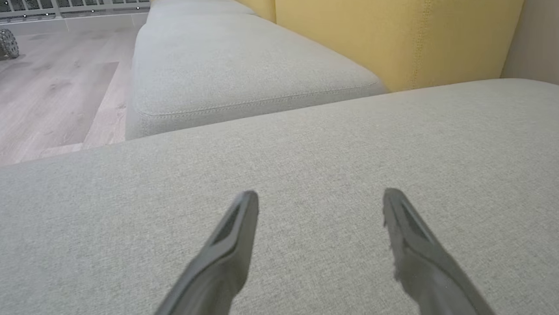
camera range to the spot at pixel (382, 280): 20.5 cm
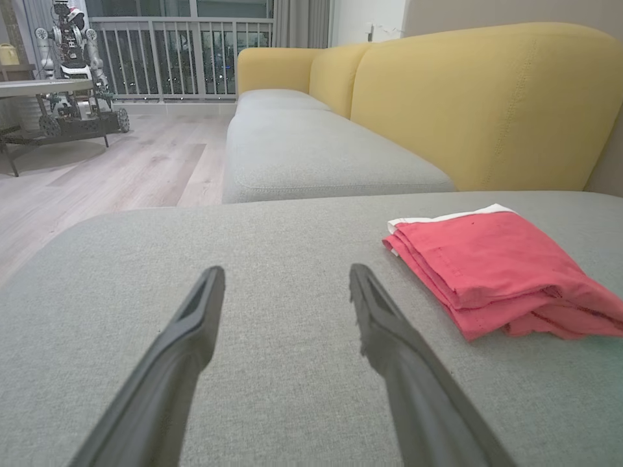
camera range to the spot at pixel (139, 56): 348.2 cm
